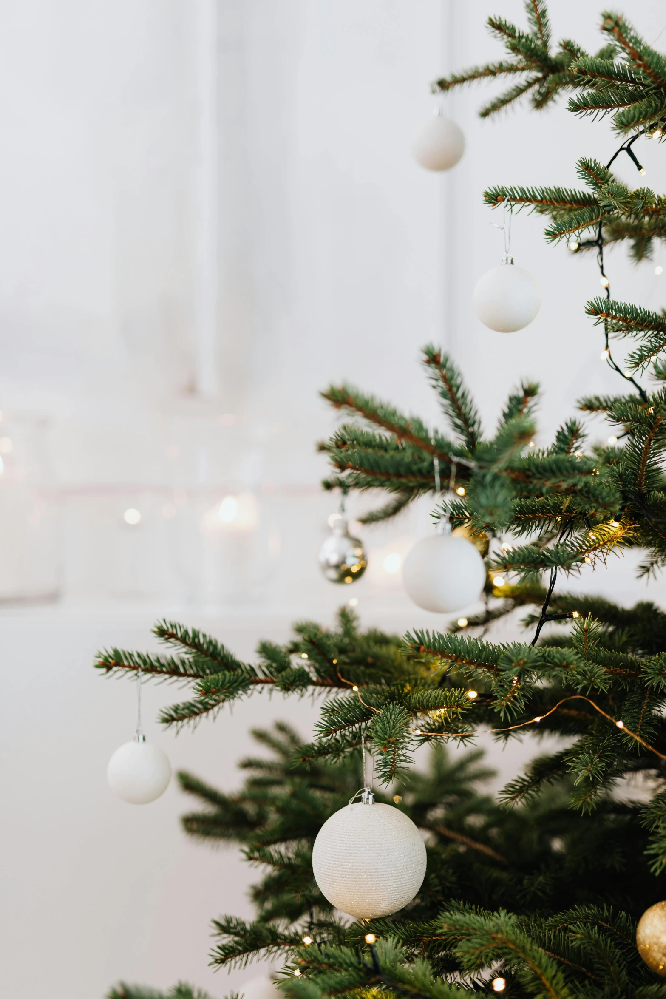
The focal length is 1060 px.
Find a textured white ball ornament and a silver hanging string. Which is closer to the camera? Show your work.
Textured white ball ornament: at (369, 860), depth: about 64.8 cm
Silver hanging string: at (139, 725), depth: about 75.3 cm
Depths: 64.8 < 75.3
Closer to the camera: textured white ball ornament
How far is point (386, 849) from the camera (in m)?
0.652
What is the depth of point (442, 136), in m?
0.878
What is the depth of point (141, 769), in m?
0.789
